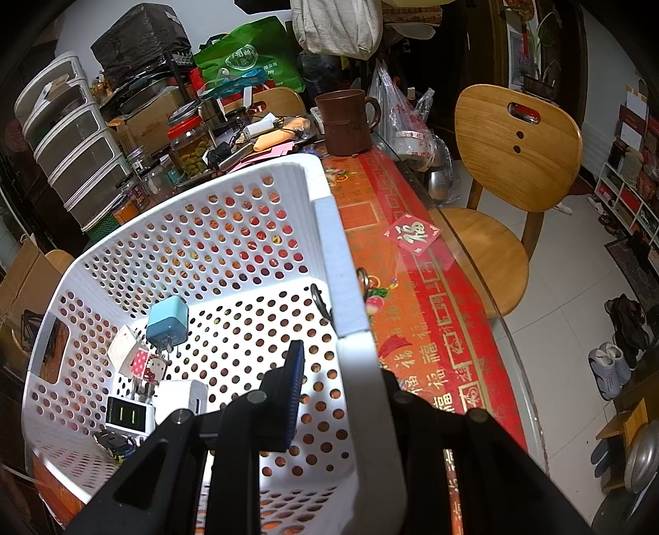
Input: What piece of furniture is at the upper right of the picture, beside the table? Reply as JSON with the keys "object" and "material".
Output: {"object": "chair", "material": "wood"}
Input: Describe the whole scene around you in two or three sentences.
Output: You are at a table with a red and gold patterned cover, and your black gripper is over a white basket with small chargers and plugs inside. Behind the basket are a brown mug, jars, bags and a stack of drawers, all rather cluttered. To the right, a wooden chair stands on a pale tiled floor, with shoes and shelves further over.
Input: what depth is the white adapter at (x=181, y=397) at
[centimeters] No need to be exact. Spell it out.
Output: Sixteen centimetres
Input: What's the distance from my viewpoint to the pale blue charger at (x=168, y=323)? [centimeters] No need to be exact. Spell it out.
Output: Twenty-one centimetres
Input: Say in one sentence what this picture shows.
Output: A black gripper reaches towards a white perforated plastic basket holding several small plugs and chargers, on a table with a red patterned cover in a cluttered room.
